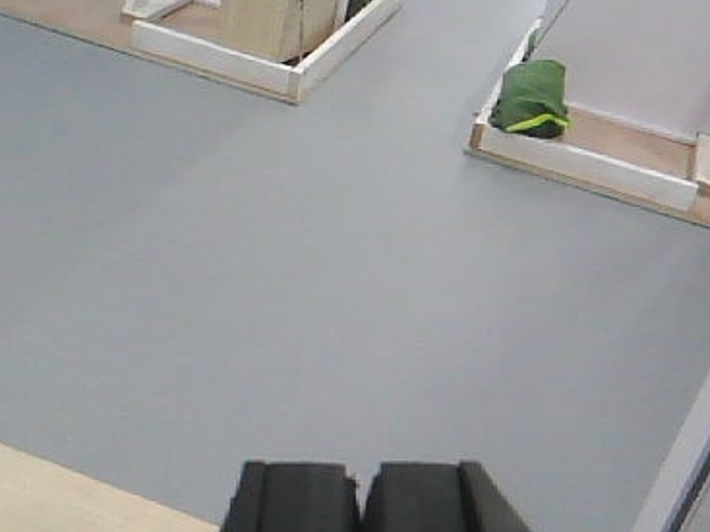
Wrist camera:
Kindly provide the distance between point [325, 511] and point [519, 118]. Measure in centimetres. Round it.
approximately 247cm
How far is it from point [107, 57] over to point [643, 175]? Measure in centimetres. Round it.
approximately 149cm
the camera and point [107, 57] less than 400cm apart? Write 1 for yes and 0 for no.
1
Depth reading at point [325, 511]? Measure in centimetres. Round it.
approximately 10cm
